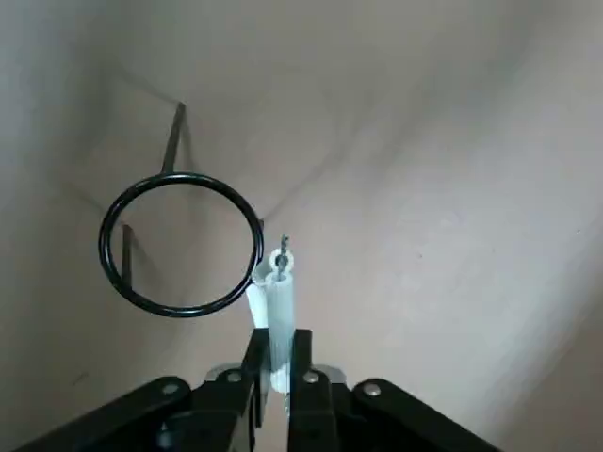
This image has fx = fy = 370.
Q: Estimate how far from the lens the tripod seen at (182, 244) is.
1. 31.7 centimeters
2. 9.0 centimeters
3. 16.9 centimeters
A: 1
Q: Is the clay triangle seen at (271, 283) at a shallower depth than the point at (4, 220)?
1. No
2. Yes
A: 2
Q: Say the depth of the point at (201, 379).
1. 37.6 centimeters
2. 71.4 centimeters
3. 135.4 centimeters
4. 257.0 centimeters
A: 1
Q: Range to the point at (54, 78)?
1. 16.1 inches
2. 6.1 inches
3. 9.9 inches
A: 3
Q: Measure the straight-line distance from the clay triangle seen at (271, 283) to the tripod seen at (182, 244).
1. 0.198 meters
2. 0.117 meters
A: 1
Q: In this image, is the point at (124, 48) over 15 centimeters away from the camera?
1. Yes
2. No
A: 1
